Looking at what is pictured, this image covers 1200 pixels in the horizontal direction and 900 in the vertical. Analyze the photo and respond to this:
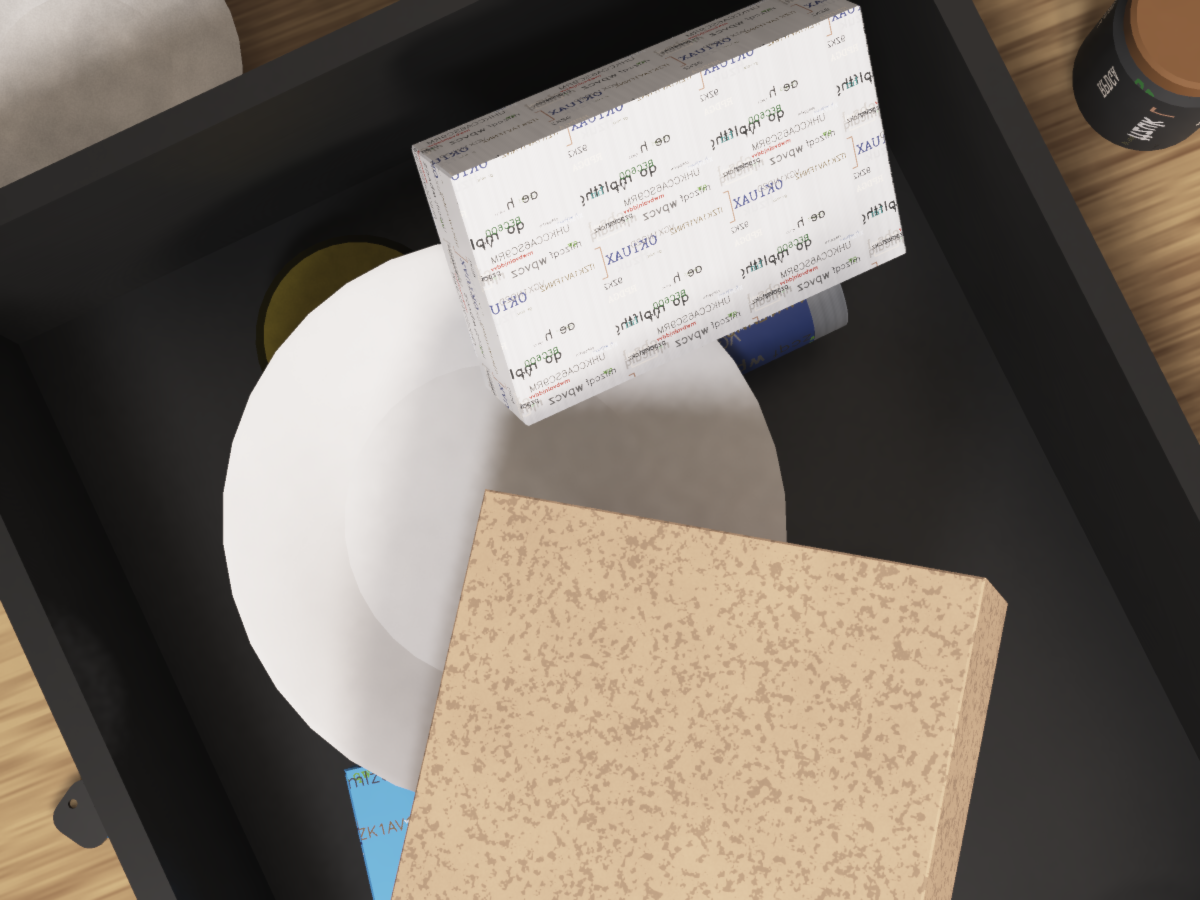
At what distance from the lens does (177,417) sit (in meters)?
0.921

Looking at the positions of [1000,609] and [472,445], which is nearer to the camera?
[1000,609]

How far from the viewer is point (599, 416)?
0.839 metres

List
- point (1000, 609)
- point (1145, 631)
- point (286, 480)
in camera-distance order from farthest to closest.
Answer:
point (1145, 631)
point (286, 480)
point (1000, 609)

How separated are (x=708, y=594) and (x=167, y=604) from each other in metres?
0.291

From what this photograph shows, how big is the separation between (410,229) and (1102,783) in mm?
377

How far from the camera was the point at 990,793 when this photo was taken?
0.906m

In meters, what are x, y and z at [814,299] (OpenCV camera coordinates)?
(0.085, -0.060, 0.854)

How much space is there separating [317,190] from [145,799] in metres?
0.280

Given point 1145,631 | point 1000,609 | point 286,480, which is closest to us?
point 1000,609

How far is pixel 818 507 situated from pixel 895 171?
150 mm

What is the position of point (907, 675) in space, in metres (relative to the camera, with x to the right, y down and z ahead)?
(0.100, 0.073, 0.699)

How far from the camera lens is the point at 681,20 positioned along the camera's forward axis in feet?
3.021

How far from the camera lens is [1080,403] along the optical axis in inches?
32.59

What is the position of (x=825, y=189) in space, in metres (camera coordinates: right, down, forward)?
(0.083, -0.096, 0.796)

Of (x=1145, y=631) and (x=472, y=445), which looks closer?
(x=472, y=445)

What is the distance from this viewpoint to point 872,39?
2.873 feet

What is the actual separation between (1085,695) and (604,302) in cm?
29.1

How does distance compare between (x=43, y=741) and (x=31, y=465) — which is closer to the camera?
(x=31, y=465)

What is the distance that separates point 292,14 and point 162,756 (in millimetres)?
332

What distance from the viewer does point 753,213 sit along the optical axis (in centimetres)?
78.6

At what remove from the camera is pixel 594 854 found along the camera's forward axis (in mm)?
717

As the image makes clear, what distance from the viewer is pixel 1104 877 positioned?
0.903 m
